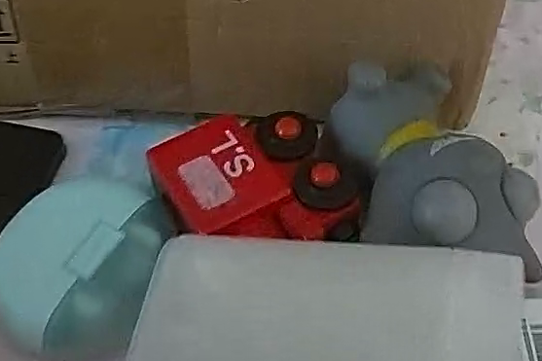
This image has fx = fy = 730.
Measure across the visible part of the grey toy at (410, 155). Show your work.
Real size ≈ 6.1 cm
Edge pixels: (335, 137), (538, 188)
Size in the image = √((538 − 335)² + (188 − 137)²) = 209 px
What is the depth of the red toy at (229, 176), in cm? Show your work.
Real size ≈ 5.7 cm
Edge pixels: (152, 176), (352, 176)
Size in the image = 352 − 152 = 200 px
Depth = focal length × real size ÷ size in the image = 730 × 5.7 ÷ 200 = 20.8 cm
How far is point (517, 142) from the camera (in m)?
0.26
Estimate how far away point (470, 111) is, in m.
0.24
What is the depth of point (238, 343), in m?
0.15
